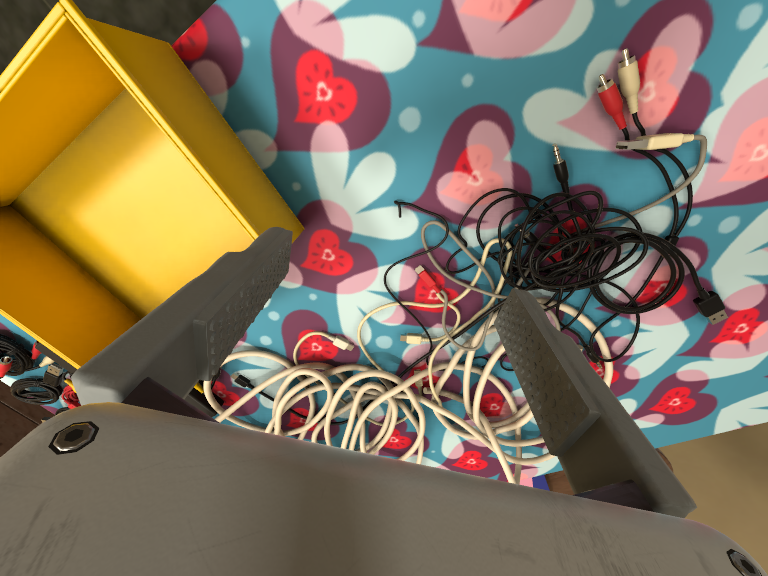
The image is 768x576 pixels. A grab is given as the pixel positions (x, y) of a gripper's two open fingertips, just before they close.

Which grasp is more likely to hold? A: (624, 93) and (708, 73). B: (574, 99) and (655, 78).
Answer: B

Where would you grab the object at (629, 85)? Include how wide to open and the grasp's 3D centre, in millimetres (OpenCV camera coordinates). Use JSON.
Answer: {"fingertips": [[608, 168], [664, 45]], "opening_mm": 70, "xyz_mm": [163, -115, 199]}

